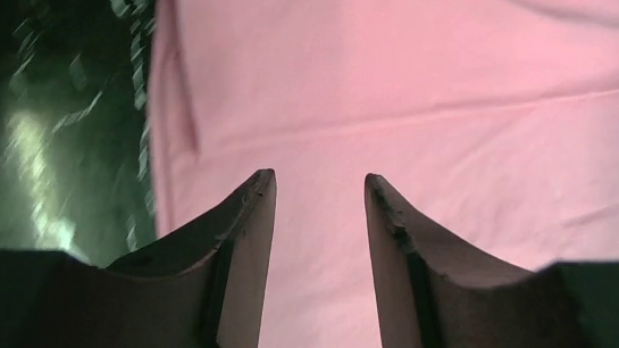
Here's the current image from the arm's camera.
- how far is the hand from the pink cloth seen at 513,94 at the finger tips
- 0.236 m.
